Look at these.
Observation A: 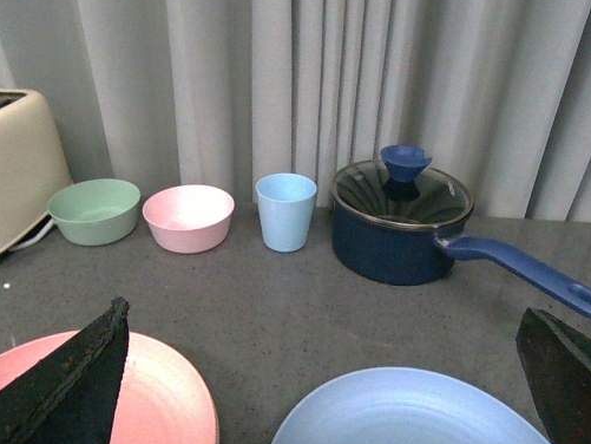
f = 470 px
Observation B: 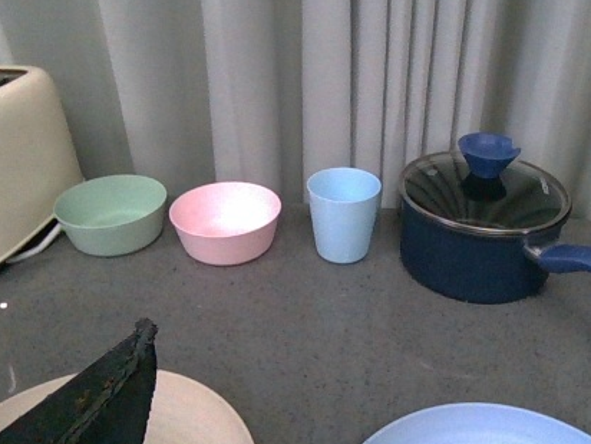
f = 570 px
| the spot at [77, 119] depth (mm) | 733 |
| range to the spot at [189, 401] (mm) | 411 |
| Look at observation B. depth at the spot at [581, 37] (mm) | 558 |
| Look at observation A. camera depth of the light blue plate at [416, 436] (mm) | 379 |
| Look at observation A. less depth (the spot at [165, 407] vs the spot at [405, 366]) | spot at [165, 407] |
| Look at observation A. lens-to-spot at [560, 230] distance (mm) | 666 |
